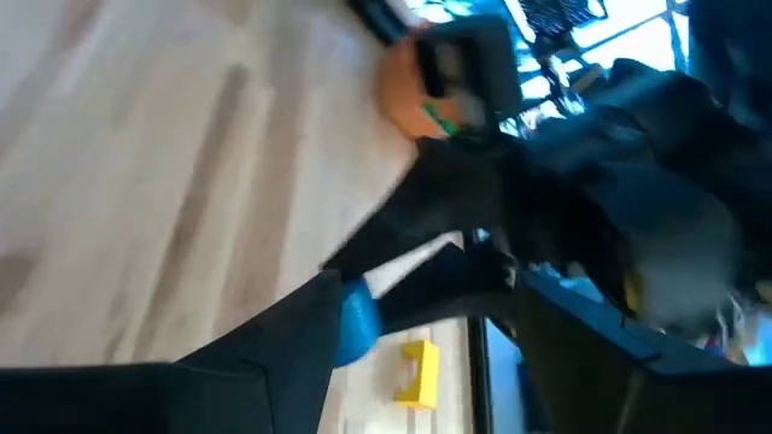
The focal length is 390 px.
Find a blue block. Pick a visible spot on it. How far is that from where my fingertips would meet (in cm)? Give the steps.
Where the fingertips would meet: at (432, 284), depth: about 10.9 cm
Blue block: at (358, 324), depth: about 15.5 cm
Forward = object depth - fingertip depth = 15.5 - 10.9 = 4.6 cm
Right of the fingertips: about -2.4 cm
Down from the fingertips: about 2.4 cm
Total distance = sqrt(forward^2 + right^2 + down^2) = sqrt(4.6^2 + (-2.4)^2 + 2.4^2) = 5.7 cm
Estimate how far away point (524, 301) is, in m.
0.095
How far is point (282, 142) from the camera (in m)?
0.357
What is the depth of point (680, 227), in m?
0.134
